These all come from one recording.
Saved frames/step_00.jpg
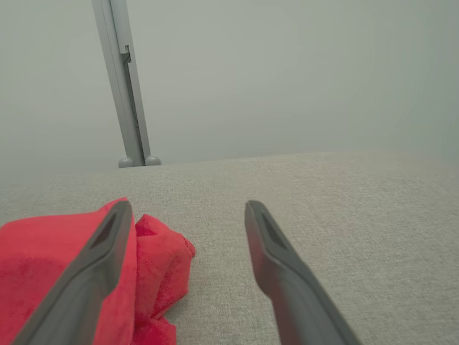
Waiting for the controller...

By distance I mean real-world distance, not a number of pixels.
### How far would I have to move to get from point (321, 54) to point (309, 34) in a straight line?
around 5.5 cm

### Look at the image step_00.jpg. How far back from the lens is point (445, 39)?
around 69.3 cm

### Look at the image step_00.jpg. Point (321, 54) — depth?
around 67.2 cm

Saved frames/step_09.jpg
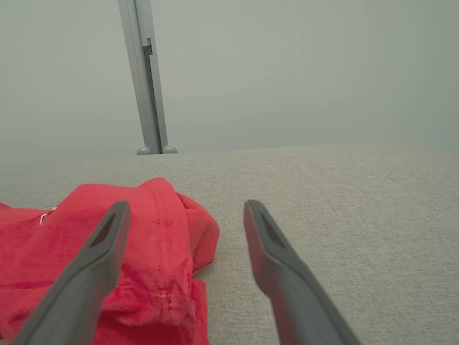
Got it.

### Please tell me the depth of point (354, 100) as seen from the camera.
around 75.0 cm

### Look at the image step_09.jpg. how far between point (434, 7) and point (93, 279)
around 85.0 cm

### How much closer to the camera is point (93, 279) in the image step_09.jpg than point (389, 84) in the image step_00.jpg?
65.5 cm

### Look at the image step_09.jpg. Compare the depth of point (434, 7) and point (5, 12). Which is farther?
point (434, 7)

